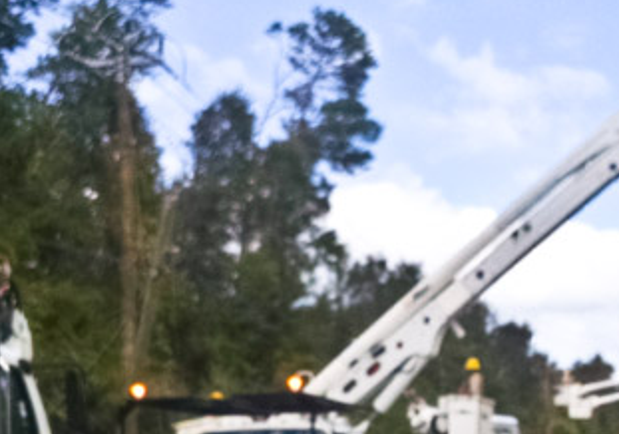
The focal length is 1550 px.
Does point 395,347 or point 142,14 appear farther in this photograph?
point 142,14

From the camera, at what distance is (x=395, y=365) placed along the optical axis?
24.1 m

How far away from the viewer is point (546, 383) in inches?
2985

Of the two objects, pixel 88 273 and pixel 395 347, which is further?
pixel 88 273

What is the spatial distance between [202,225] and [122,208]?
639 centimetres

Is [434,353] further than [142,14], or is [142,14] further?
[142,14]

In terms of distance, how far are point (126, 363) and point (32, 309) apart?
2.29m

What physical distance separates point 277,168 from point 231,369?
4.98 metres

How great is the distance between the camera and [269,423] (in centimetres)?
1981

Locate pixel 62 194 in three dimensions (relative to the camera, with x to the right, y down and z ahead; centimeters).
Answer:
(-440, -40, 2773)

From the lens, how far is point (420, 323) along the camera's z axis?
24388mm

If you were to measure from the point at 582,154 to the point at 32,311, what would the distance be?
358 inches

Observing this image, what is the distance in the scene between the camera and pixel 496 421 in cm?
3020

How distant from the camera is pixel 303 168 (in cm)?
3780

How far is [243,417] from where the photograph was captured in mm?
19984

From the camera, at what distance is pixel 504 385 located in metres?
73.4

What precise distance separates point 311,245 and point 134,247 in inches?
710

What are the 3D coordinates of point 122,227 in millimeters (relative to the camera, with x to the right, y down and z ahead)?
(-3310, 197, 27516)

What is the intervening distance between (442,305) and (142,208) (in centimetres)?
736

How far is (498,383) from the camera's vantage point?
2827 inches

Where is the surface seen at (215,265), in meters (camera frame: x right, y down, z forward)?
(-2.15, 1.12, 35.74)
